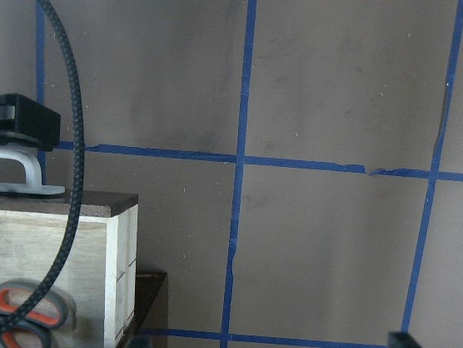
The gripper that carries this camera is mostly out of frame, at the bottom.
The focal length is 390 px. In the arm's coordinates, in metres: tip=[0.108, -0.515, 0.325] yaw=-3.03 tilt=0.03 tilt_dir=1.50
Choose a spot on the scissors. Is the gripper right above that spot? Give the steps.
Scissors: pixel (28, 342)
Going straight down, the gripper lands at: (251, 211)
Error right in the picture ≈ -0.220 m
Error up in the picture ≈ -0.100 m
Picture right, in the arm's axes = (cos(yaw), sin(yaw)) = (cos(-3.03), sin(-3.03)) = (-0.994, -0.111)
Picture up, in the arm's axes = (-sin(yaw), cos(yaw)) = (0.111, -0.994)
Move = error right * picture right + error up * picture up = -0.220 * (-0.994, -0.111) + (-0.100) * (0.111, -0.994) = (0.208, 0.124) m
Target = tip + move = (0.108, -0.515) + (0.208, 0.124) = (0.316, -0.391) m
Distance to move = sqrt(0.208^2 + 0.124^2) = 0.242 m
Lined up (within 0.02 m)? 0.242 >= 0.02, so no
